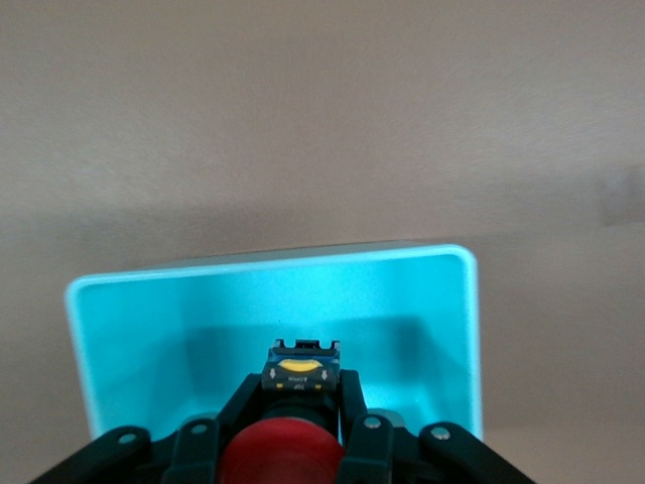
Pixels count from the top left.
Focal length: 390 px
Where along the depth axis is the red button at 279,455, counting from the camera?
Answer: 3.8 inches
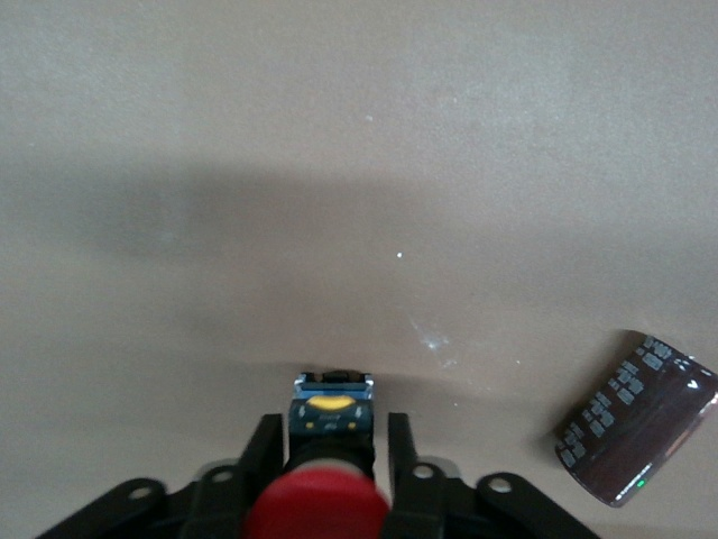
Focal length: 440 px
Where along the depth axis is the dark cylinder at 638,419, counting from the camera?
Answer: 6.2 inches
